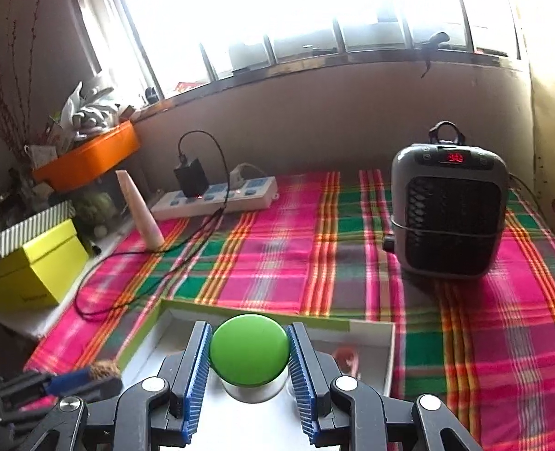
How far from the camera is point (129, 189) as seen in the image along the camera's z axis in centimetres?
39.6

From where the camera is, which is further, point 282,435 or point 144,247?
point 144,247

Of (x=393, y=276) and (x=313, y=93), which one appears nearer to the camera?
(x=393, y=276)

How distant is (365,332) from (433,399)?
0.154m

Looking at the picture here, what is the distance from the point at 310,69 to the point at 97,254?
56.7 centimetres

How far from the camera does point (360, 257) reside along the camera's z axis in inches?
12.58

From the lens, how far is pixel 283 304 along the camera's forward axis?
287 millimetres

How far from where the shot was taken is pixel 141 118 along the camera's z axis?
0.610m

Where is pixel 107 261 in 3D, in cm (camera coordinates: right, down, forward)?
(-31.3, 6.2, 45.6)

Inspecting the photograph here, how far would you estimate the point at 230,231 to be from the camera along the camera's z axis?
1.426ft

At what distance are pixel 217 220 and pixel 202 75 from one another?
13.98 inches

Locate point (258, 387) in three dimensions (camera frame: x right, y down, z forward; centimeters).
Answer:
(-0.7, 7.1, 11.0)

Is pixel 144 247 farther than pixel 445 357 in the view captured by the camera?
Yes

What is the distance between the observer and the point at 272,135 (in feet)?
1.888

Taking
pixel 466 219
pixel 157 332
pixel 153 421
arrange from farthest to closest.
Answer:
pixel 157 332 > pixel 466 219 > pixel 153 421

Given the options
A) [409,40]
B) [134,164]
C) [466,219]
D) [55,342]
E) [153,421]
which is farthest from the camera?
[134,164]

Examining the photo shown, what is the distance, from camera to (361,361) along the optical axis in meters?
0.210

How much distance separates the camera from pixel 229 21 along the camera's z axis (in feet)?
1.642

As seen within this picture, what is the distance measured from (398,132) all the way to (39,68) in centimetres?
91.8

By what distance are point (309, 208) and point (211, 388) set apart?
0.302 metres

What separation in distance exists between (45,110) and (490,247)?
3.114 feet

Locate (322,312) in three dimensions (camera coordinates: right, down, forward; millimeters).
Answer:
(45, 85, 268)

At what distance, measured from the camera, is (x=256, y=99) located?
0.546m
